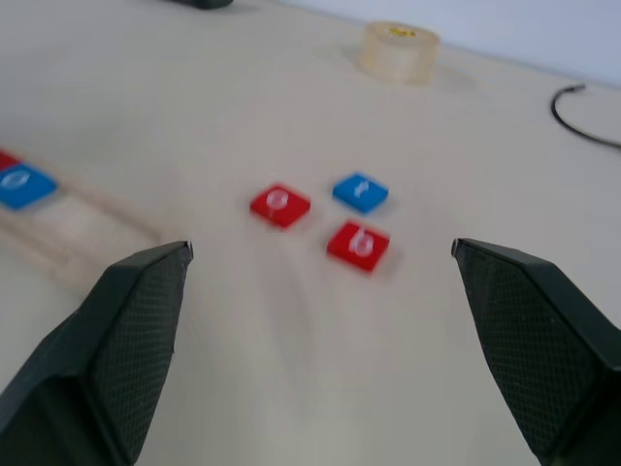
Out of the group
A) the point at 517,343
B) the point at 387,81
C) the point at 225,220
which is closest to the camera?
the point at 517,343

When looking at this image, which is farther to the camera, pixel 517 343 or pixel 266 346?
pixel 266 346

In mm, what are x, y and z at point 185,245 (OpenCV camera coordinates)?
(-32, 3, 103)

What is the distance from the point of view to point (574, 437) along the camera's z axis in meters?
0.062

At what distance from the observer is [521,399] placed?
0.073 m

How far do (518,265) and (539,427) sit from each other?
0.030m

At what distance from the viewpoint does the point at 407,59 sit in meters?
0.441

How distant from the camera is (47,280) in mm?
202

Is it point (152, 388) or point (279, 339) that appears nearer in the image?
point (152, 388)

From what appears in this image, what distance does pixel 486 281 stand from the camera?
8.8cm

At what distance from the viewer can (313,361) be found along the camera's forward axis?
18.3cm

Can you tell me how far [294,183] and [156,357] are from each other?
0.221 metres

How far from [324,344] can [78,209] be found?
174 millimetres

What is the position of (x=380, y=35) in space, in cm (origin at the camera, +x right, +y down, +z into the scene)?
(8.9, -23.1, 44.6)

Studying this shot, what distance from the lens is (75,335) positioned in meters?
0.060

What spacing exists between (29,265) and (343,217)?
7.42 inches

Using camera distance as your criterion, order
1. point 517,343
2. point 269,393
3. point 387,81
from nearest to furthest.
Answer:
point 517,343, point 269,393, point 387,81

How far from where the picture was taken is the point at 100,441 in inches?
2.39

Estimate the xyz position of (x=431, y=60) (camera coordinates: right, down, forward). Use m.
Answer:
(0.152, -0.206, 0.456)

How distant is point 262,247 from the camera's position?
0.782 ft

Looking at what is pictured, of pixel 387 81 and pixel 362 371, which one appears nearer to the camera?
pixel 362 371

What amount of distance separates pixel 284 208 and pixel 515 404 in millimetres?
192

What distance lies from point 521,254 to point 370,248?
5.90 inches
